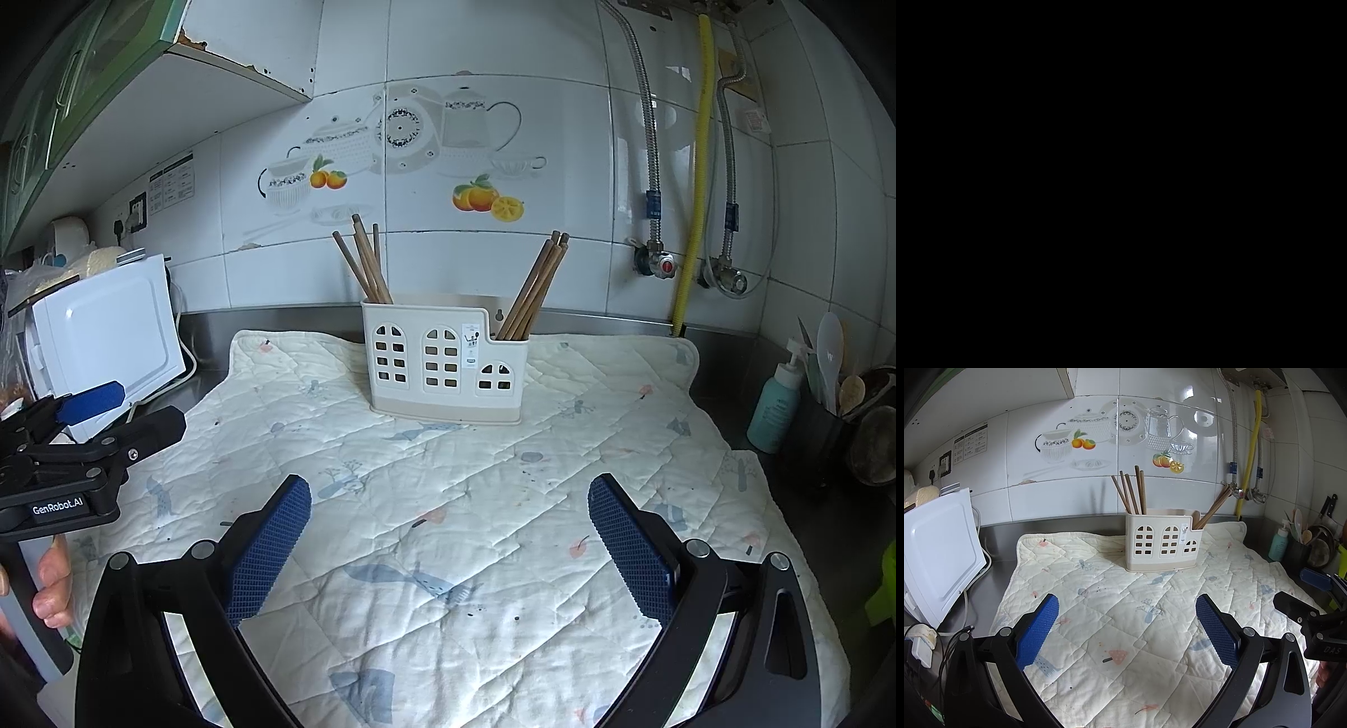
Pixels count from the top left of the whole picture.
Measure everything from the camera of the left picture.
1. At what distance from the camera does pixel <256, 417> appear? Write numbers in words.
Four hundred nineteen millimetres.
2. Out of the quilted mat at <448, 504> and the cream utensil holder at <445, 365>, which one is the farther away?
The cream utensil holder.
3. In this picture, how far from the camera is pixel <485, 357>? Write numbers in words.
Three hundred eighty-one millimetres.
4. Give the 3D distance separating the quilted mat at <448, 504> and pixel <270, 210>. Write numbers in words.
Five hundred twenty-four millimetres.
